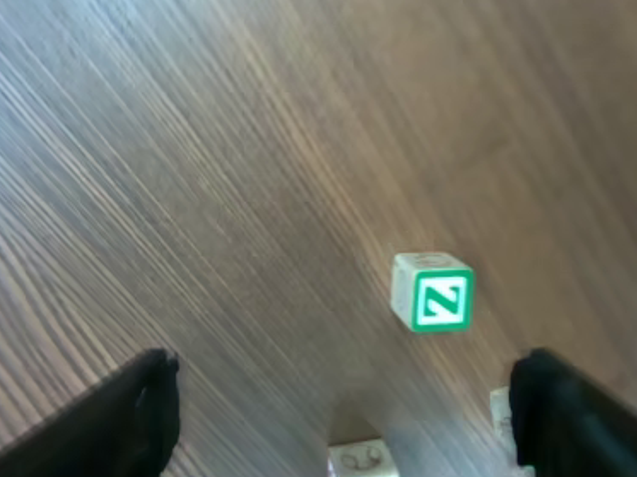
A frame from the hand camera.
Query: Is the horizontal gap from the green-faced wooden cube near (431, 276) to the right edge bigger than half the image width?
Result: no
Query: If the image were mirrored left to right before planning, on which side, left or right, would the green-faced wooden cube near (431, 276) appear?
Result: left
